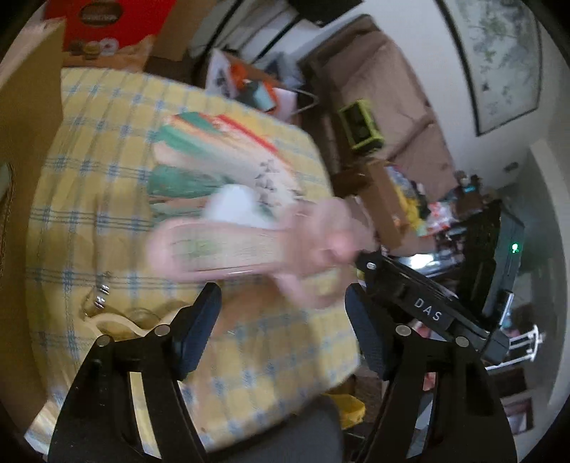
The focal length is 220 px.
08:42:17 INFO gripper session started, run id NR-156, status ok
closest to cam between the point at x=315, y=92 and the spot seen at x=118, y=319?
spot seen at x=118, y=319
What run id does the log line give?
The run id is NR-156.
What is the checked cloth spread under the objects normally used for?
It is normally used to cover and protect a table.
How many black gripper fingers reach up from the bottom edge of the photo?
Two fingers.
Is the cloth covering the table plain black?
No, the cloth has a light checked pattern.
